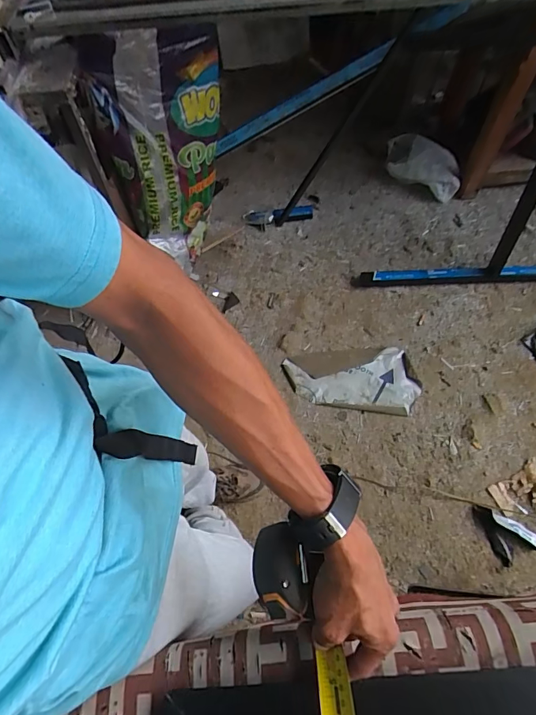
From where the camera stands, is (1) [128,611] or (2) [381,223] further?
(2) [381,223]

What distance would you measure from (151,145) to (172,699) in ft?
3.723

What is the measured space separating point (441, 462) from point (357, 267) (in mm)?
725

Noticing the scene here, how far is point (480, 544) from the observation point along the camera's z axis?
1.066 metres

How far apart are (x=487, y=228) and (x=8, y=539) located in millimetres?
1746

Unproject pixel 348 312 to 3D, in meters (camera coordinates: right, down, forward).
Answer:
(0.280, -0.155, 1.453)

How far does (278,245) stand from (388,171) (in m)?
0.552

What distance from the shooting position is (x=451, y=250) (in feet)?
5.004

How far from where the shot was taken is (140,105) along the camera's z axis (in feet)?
3.393

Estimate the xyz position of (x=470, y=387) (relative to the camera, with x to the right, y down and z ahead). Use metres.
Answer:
(0.619, 0.091, 1.287)

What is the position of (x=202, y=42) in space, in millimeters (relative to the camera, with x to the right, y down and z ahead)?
(-164, -783, 1045)

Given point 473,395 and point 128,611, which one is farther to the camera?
point 473,395

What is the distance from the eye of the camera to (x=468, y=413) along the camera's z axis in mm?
1245

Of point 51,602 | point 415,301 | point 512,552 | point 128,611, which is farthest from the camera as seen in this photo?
point 415,301

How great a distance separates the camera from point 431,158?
1556mm

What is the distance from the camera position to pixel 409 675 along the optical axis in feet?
1.192

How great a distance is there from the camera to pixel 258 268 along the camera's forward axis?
156.7 cm

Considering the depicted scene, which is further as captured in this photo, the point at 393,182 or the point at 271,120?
the point at 393,182

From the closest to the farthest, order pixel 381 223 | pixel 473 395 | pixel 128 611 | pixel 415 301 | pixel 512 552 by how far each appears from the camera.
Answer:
pixel 128 611 → pixel 512 552 → pixel 473 395 → pixel 415 301 → pixel 381 223

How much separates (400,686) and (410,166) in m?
1.677

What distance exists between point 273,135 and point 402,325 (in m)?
0.979

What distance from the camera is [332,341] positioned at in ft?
4.591

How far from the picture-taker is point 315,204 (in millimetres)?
1734
